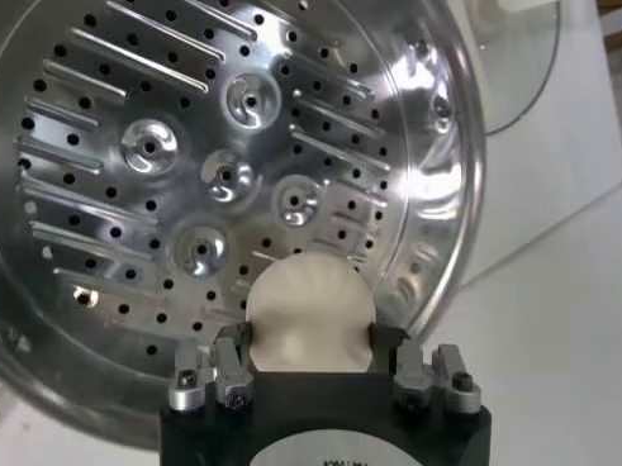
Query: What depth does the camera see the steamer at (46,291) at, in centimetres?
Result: Roughly 24.1 cm from the viewpoint.
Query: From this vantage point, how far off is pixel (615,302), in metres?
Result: About 0.406 m from the camera.
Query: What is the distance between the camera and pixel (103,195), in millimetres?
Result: Close to 247 mm.
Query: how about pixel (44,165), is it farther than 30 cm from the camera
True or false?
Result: False.
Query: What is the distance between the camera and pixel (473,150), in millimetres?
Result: Somewhere near 271 mm.
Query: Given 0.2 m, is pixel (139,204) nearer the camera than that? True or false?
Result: False.
